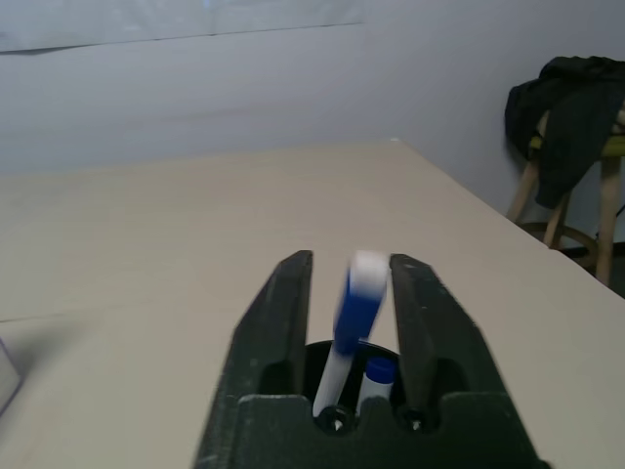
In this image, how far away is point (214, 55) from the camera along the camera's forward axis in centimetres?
118.6

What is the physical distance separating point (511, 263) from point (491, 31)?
117.2 centimetres

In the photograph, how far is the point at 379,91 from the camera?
1.325 meters

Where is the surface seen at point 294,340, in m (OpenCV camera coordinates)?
(-0.003, 0.024, 0.086)

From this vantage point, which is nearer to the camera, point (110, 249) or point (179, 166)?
point (110, 249)

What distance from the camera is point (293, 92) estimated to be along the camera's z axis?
50.21 inches

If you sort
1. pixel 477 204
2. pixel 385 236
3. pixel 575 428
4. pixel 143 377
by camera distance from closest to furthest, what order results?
pixel 575 428
pixel 143 377
pixel 385 236
pixel 477 204

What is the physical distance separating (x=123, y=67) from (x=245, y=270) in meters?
0.998

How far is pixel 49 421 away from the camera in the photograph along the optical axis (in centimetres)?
29.7

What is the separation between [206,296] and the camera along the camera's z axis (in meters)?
0.433

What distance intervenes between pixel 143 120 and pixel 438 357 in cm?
133.8

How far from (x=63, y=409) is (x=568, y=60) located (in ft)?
5.055

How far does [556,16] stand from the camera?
51.27 inches

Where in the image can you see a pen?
(354, 302)

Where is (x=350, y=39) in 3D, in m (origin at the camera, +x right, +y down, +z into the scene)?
(0.136, -0.627, 1.235)

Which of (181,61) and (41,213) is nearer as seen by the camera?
(41,213)

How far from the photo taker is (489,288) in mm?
412

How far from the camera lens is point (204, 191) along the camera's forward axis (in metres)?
0.749
